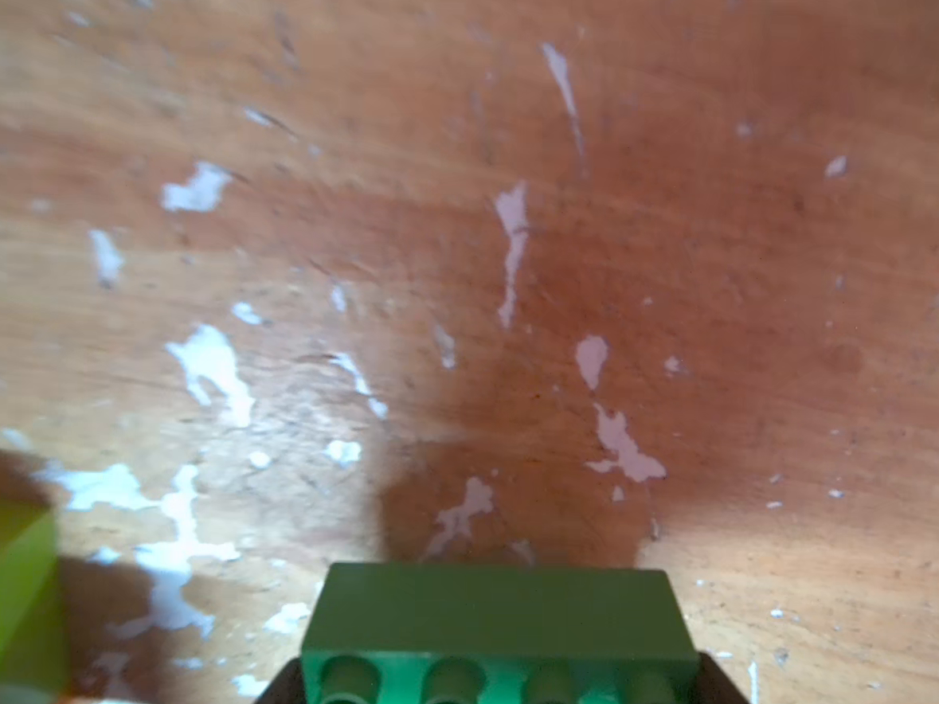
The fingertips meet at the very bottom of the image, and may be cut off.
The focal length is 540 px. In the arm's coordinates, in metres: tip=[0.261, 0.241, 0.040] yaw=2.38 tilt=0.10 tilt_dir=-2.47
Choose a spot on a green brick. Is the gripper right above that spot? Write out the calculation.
Green brick: at (502, 658)
Going straight down, the gripper lands at: (505, 686)
Error right in the picture ≈ 0.000 m
Error up in the picture ≈ 0.016 m
Picture right, in the arm's axes = (cos(yaw), sin(yaw)) = (cos(2.38), sin(2.38)) = (-0.724, 0.690)
Picture up, in the arm's axes = (-sin(yaw), cos(yaw)) = (-0.690, -0.724)
Move = error right × picture right + error up × picture up = 0.000 × (-0.724, 0.690) + 0.016 × (-0.690, -0.724) = (-0.011, -0.012) m
Goal = tip + move = (0.261, 0.241) + (-0.011, -0.012) = (0.250, 0.229) m
Distance to move = √((-0.011)² + (-0.012)²) = 0.016 m
Lined up (within 0.02 m)? 0.016 < 0.02, so yes
